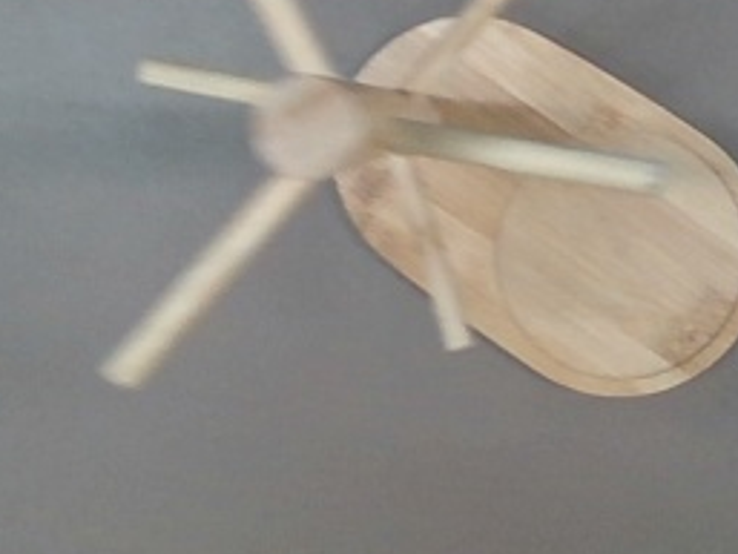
(1) How far is the spot at [664, 153] from me, looking through this camera, in inches?
Solution: 20.2
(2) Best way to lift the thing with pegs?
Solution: By its central post, keeping it upright
(3) What depth does the camera see the spot at [10, 185] at, in inches?
Solution: 22.5
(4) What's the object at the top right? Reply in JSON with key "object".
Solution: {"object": "wooden mug rack"}
(5) is the rack at [472, 193] closer than 9.1 in to the camera
Write 1 for yes and 0 for no.
Solution: 0
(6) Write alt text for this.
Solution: A wooden mug tree with an oval base stands on a plain grey surface, seen from above.
